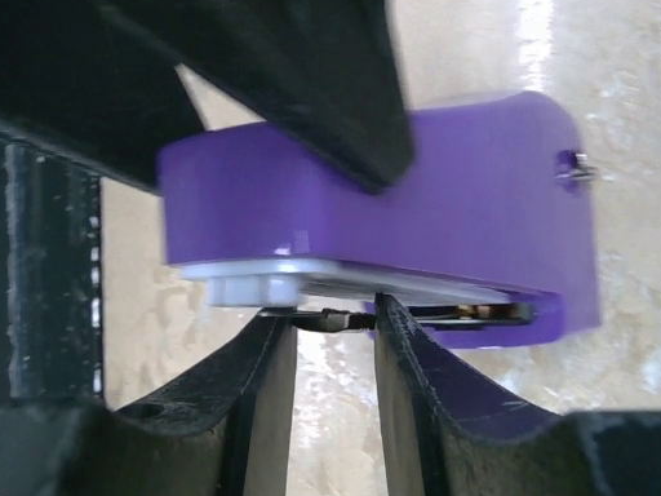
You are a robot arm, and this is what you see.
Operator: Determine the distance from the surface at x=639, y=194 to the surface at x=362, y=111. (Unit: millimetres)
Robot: 218 mm.
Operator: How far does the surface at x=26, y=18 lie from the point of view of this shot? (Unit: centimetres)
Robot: 10 cm.
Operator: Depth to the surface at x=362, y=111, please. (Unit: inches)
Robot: 4 in.
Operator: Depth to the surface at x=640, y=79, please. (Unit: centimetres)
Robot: 26 cm.
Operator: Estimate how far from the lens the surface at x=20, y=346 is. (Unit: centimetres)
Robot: 37 cm.
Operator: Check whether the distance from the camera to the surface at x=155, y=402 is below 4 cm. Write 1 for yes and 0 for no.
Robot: 0
